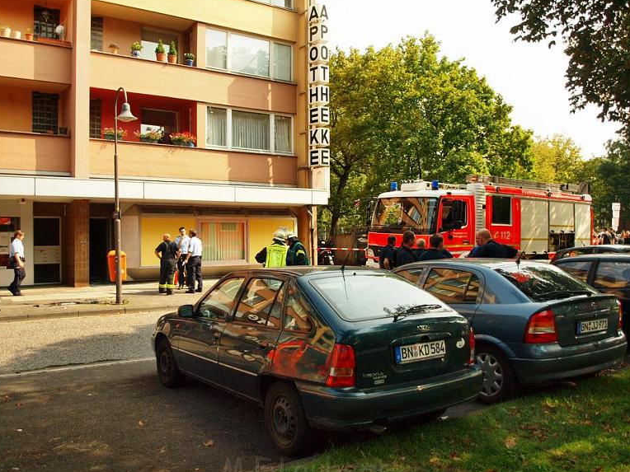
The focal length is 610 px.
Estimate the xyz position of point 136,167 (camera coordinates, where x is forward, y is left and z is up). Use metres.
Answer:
(20.34, 6.02, 2.31)

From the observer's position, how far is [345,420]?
449 centimetres

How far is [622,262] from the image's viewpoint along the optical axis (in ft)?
29.8

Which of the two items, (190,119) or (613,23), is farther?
(190,119)

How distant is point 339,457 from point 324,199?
19742 millimetres

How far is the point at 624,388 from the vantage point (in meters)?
6.43

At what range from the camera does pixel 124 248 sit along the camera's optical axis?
20953mm

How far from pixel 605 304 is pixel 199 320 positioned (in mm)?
4364

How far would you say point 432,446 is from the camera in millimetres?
4781

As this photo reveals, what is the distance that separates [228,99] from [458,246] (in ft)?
33.7

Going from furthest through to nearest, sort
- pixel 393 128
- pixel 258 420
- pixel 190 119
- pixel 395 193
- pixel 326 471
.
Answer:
pixel 393 128 > pixel 190 119 > pixel 395 193 > pixel 258 420 > pixel 326 471

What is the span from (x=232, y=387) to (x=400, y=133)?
29075 millimetres

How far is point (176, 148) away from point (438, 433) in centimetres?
1778

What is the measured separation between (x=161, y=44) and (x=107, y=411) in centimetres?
1758

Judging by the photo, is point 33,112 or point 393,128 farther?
point 393,128

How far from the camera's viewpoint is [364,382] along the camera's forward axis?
4.58 metres

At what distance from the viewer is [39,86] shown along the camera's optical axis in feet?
63.5

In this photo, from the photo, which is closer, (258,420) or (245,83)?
(258,420)

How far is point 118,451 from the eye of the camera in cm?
504

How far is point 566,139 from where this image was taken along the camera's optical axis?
211ft

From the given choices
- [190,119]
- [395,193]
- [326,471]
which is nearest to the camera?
[326,471]

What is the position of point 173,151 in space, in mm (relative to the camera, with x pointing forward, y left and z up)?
(21116, 4941, 2938)

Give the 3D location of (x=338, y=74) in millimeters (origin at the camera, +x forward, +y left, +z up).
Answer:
(34924, -1346, 9279)
